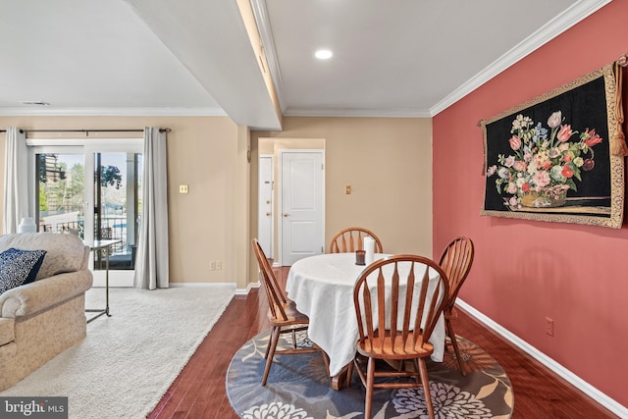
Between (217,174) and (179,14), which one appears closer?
(179,14)

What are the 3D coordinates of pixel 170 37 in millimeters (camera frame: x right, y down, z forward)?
(-882, -1054, 1940)

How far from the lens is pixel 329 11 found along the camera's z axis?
2.11m

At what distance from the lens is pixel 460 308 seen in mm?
3652

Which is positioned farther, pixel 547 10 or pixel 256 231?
pixel 256 231

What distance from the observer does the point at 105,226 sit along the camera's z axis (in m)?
4.33

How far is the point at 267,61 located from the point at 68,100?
2.88m

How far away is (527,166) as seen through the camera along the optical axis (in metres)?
2.47

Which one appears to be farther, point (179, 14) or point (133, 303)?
point (133, 303)

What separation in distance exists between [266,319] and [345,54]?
264 cm

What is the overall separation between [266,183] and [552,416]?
560cm

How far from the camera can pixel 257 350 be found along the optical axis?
253cm

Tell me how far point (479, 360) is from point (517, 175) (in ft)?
4.90

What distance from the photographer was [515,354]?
2.49 meters

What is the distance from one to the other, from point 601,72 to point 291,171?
4.30 metres

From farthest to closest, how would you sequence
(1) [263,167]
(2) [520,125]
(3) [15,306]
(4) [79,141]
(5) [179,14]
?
(1) [263,167]
(4) [79,141]
(2) [520,125]
(3) [15,306]
(5) [179,14]

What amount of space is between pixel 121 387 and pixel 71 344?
0.95 metres

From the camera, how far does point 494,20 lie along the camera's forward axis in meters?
2.21

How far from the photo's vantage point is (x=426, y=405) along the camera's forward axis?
1.77m

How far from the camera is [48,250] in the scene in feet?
8.51

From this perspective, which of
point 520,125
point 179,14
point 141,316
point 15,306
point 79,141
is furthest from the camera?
point 79,141

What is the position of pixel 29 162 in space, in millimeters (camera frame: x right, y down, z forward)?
(-3859, -640, 4297)

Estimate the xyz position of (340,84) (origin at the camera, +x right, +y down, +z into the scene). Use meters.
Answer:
(0.28, -1.36, 3.45)
